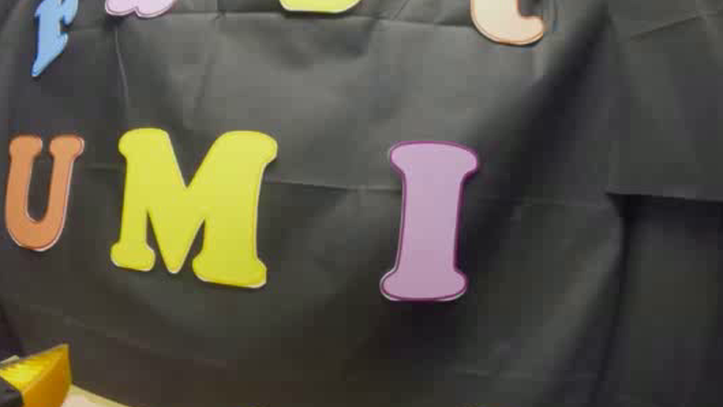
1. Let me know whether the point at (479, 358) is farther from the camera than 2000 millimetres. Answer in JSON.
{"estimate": false}
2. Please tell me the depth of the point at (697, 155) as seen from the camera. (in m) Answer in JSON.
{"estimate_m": 0.665}
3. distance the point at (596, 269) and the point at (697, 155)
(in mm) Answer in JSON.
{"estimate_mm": 346}
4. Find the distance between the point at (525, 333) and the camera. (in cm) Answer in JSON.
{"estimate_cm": 82.7}
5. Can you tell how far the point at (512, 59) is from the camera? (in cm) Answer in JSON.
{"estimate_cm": 83.0}
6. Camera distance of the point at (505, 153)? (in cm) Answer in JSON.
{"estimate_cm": 81.5}
